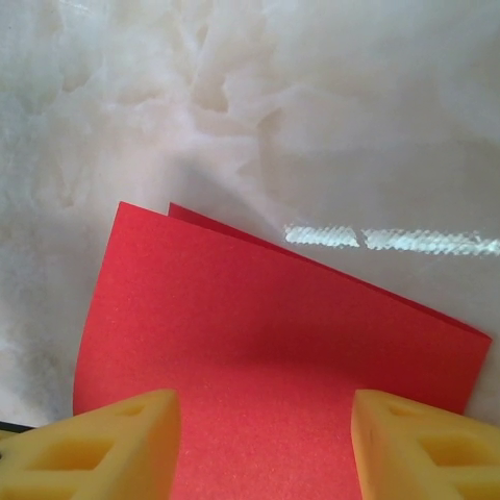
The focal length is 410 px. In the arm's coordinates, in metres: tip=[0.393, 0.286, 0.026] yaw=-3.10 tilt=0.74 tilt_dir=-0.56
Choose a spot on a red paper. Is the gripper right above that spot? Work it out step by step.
Red paper: pixel (266, 338)
Spot straight below the gripper: (295, 392)
Error right in the picture: about -0.008 m
Error up in the picture: about 0.013 m
Picture right, in the arm's axes = (cos(yaw), sin(yaw)) = (cos(-3.10), sin(-3.10)) = (-0.999, -0.042)
Picture up, in the arm's axes = (-sin(yaw), cos(yaw)) = (0.042, -0.999)
Move = error right * picture right + error up * picture up = -0.008 * (-0.999, -0.042) + 0.013 * (0.042, -0.999) = (0.009, -0.013) m
Goal = tip + move = (0.393, 0.286) + (0.009, -0.013) = (0.402, 0.273) m
Length of the move = sqrt(0.009^2 + (-0.013)^2) = 0.016 m
Lined up (within 0.02 m)? 0.016 < 0.02, so yes
